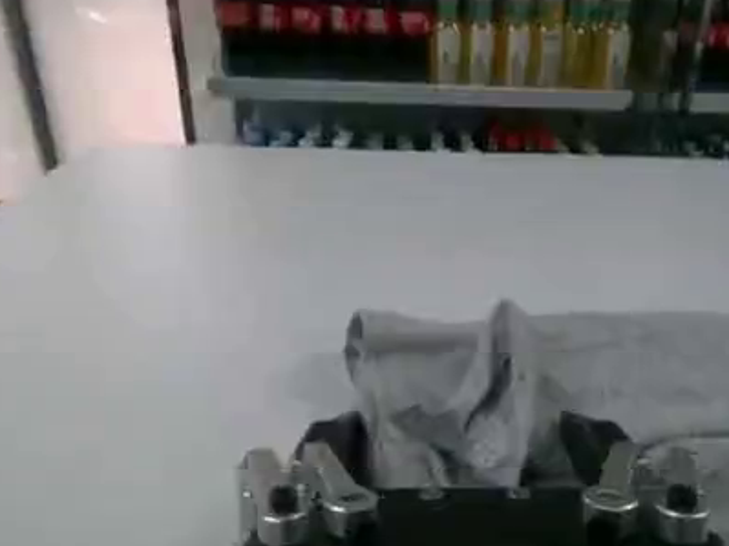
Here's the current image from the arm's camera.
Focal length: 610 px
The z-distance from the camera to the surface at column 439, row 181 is 49.8 cm.
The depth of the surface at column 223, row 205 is 44.2 cm.
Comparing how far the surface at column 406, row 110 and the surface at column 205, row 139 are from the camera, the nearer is the surface at column 205, row 139.
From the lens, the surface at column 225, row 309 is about 31.5 cm away.
